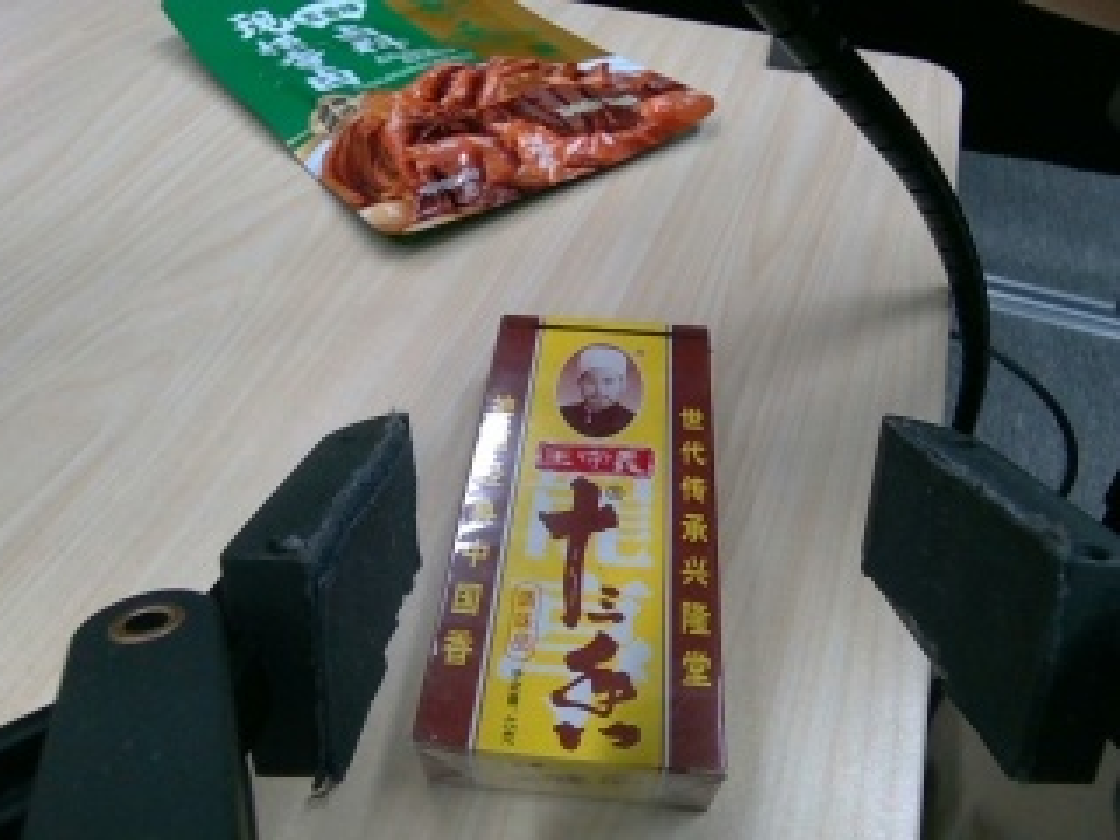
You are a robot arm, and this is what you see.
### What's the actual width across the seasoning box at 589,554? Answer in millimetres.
56

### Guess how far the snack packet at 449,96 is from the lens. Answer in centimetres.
32.1

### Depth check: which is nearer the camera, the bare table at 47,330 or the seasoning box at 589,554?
seasoning box

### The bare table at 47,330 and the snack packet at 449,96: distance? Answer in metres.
0.178

